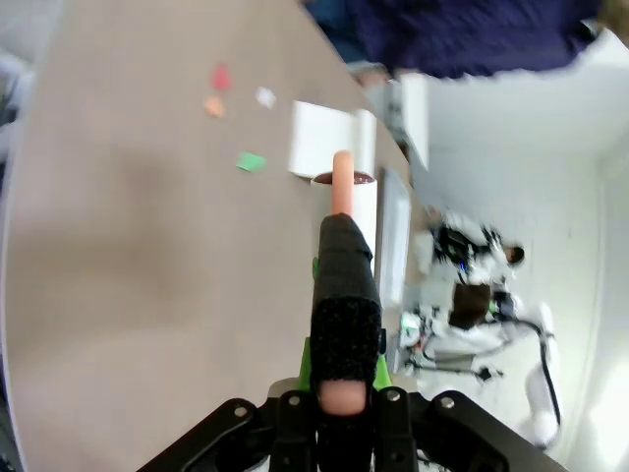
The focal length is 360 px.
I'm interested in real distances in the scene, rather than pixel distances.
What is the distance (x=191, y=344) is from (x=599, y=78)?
10.377 ft

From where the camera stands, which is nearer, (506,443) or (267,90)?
(506,443)

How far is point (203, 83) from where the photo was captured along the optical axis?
298 mm

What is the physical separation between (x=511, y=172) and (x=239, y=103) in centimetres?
439.8

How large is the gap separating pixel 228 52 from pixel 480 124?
12.417ft

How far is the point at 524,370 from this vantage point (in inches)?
134.77

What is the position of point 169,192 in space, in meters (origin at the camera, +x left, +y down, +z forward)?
(0.120, -0.040, 0.276)

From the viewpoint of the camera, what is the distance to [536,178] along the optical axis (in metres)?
3.733

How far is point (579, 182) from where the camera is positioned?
3425 mm

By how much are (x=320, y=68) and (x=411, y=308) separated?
2338 mm

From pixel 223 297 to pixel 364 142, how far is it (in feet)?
0.934

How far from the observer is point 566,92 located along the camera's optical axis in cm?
232.1

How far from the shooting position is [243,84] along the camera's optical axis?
35.4 centimetres

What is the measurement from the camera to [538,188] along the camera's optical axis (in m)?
3.715

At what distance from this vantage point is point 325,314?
0.094 metres

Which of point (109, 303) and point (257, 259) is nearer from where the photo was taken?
point (109, 303)

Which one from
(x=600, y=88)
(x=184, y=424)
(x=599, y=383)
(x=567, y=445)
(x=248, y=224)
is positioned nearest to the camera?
(x=184, y=424)

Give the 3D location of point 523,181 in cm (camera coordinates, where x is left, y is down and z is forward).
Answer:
(-255.3, -73.2, 382.1)

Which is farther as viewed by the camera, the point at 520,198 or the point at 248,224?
the point at 520,198

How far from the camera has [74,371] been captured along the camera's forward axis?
0.631 ft

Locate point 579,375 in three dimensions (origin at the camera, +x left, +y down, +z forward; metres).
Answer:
(-3.117, 1.577, 3.173)

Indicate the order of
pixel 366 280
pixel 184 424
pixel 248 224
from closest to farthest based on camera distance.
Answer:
pixel 366 280
pixel 184 424
pixel 248 224

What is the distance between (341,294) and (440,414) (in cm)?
4.6
